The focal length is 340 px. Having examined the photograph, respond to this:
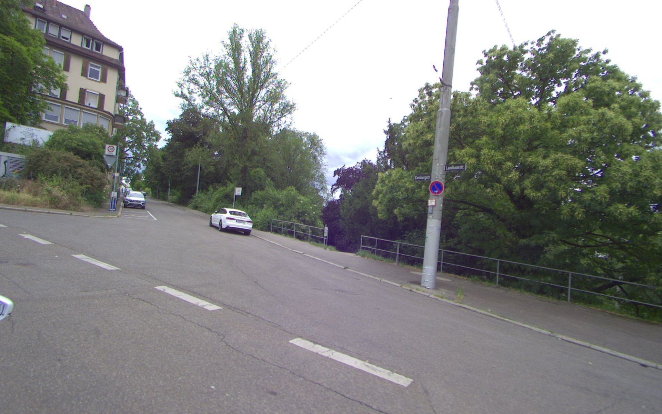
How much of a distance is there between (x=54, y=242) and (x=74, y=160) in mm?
16228

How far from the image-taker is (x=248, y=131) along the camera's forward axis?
3454 centimetres

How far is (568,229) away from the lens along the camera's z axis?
32.9 feet

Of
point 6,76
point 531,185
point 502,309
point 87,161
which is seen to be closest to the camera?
point 502,309

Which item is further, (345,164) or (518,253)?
(345,164)

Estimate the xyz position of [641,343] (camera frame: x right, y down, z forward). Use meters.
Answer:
(6.25, 2.48, 6.89)

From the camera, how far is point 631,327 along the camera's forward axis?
26.7ft

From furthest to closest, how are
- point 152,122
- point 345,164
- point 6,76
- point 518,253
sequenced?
point 152,122 > point 345,164 > point 6,76 > point 518,253

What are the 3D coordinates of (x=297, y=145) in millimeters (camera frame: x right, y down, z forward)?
(-4131, -7967, 39816)

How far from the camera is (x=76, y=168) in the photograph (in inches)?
838

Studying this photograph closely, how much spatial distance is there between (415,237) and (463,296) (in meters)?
8.44

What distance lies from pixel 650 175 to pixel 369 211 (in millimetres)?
13962

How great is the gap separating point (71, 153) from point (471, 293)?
77.1ft

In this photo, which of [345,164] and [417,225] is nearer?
[417,225]

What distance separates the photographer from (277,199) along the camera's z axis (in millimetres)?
27009

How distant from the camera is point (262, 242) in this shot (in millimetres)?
18060

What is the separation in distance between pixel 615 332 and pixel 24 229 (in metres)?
15.6

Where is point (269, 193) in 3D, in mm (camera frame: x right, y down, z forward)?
(-5371, -1864, 28920)

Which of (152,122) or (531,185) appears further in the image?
(152,122)

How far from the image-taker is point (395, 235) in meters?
20.7

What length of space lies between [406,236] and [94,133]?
25918 millimetres

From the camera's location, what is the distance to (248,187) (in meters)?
35.5

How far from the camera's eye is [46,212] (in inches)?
616
